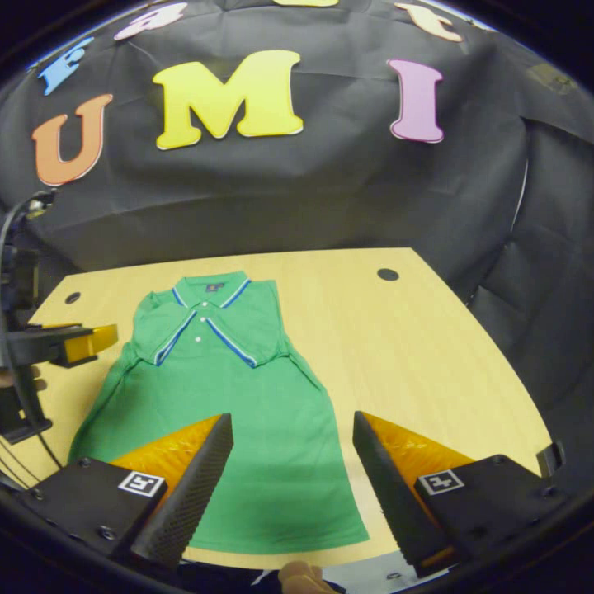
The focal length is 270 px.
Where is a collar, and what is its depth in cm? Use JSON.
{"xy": [228, 285], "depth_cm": 57.6}
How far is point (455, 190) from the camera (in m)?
0.587
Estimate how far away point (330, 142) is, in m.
0.504
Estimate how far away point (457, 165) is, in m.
0.532
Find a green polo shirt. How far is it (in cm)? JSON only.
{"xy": [209, 361], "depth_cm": 40.6}
